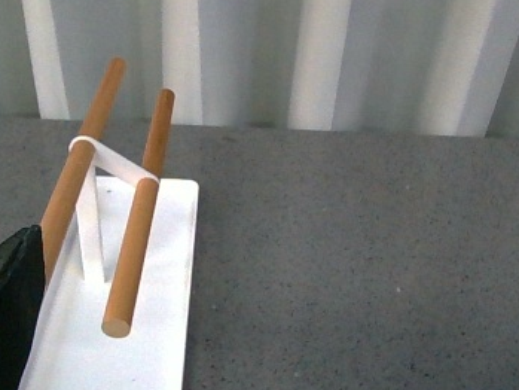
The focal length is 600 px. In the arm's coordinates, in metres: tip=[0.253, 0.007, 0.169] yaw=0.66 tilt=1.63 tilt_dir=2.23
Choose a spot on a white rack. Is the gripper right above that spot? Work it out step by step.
White rack: at (116, 356)
Where the gripper would land: below the picture
Offset right in the picture ≈ -0.078 m
Offset up in the picture ≈ 0.218 m
Picture right, in the arm's axes = (cos(yaw), sin(yaw)) = (cos(0.66), sin(0.66)) = (0.790, 0.613)
Picture up, in the arm's axes = (-sin(yaw), cos(yaw)) = (-0.613, 0.790)
Move = offset right × picture right + offset up × picture up = -0.078 × (0.790, 0.613) + 0.218 × (-0.613, 0.790) = (-0.195, 0.124) m
Goal = tip + move = (0.253, 0.007) + (-0.195, 0.124) = (0.058, 0.131) m
Distance to move = √((-0.195)² + 0.124²) = 0.231 m
Lined up (within 0.02 m)? 0.231 ≥ 0.02, so no
